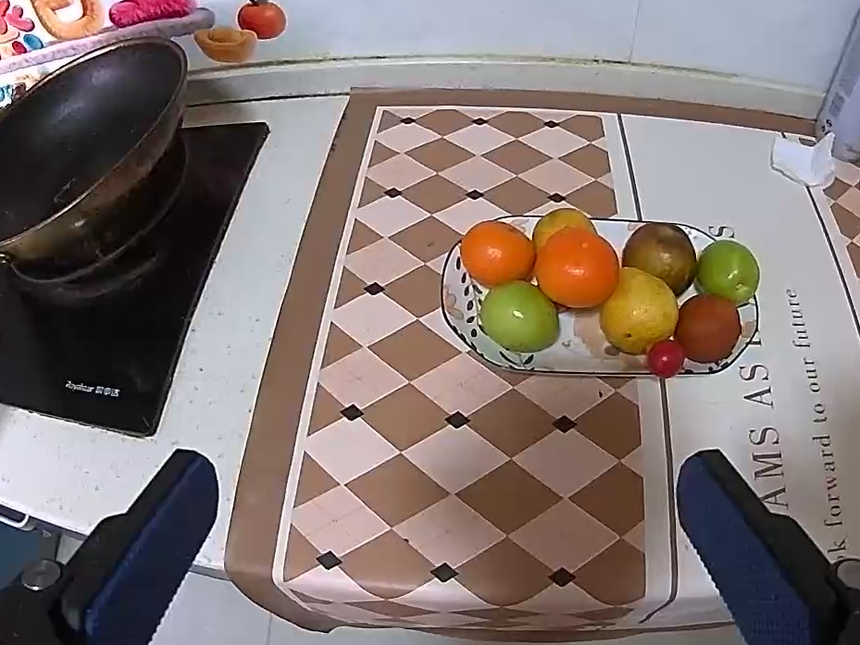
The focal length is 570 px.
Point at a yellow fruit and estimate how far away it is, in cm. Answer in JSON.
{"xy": [639, 308], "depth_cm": 40.7}
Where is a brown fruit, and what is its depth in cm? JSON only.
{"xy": [659, 255], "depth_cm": 43.9}
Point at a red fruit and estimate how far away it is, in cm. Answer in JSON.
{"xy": [706, 326], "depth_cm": 40.3}
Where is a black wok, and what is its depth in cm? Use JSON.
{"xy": [68, 158], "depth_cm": 55.0}
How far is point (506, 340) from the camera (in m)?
0.430
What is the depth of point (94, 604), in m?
0.061
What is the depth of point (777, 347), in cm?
45.0
